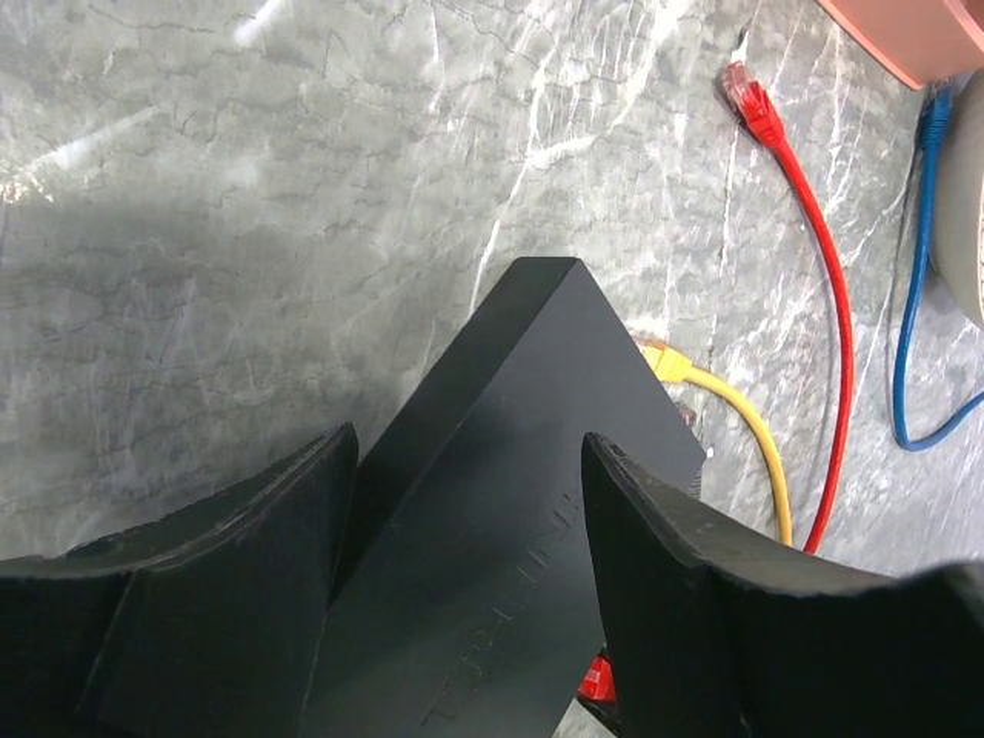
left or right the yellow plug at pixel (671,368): right
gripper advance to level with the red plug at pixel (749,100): 6.0 inches
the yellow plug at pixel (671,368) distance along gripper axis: 2.7 inches
